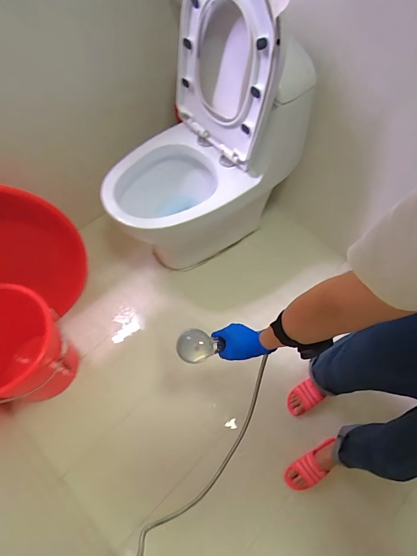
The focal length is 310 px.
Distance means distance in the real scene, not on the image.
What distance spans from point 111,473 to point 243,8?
137.8cm

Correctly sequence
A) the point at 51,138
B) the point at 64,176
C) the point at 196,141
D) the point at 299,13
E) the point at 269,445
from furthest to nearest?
1. the point at 64,176
2. the point at 51,138
3. the point at 196,141
4. the point at 269,445
5. the point at 299,13

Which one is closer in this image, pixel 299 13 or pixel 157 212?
pixel 299 13

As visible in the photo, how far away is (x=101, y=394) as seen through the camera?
42.98 inches

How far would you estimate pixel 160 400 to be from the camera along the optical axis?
3.620 ft

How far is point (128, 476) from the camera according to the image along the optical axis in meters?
0.98

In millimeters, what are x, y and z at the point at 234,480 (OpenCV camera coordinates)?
(92, 715, 1017)

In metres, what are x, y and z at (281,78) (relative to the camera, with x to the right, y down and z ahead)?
(0.208, -0.546, 0.935)

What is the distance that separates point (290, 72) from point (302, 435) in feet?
3.82

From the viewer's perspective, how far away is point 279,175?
1203 mm

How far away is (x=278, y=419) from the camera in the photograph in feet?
3.62

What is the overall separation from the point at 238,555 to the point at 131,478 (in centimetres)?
44.1

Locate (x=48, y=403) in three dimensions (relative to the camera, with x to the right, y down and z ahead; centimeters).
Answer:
(-54.8, 44.1, 106.3)

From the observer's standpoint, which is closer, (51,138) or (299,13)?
(299,13)

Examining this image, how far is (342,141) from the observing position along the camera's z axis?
1.20m

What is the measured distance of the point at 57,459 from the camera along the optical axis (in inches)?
38.24

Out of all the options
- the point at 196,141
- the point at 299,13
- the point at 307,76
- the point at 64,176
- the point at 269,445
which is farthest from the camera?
the point at 64,176

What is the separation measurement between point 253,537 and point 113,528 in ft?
1.54

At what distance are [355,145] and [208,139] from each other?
550mm

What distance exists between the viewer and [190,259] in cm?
137.9

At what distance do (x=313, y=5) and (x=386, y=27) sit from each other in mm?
182

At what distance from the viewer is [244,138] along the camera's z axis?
40.58 inches
